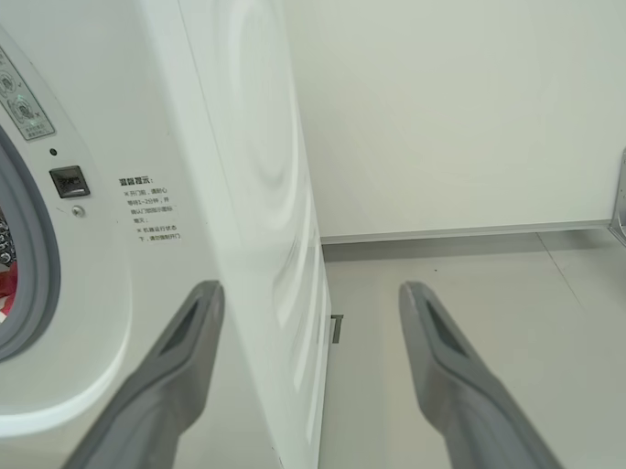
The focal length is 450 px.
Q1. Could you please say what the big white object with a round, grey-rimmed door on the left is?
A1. It appears to be a front-loading washing machine or dryer.

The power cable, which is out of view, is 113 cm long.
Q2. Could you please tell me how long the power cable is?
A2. The power cable is 113 cm long.

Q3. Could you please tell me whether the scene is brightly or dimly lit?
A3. The scene is brightly lit.

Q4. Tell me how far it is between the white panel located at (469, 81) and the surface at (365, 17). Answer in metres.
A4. Around 0.207 m.

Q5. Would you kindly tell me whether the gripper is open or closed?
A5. It is open.

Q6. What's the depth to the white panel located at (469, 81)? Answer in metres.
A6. Around 0.820 m.

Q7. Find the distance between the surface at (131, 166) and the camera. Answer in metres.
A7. Around 0.273 m.

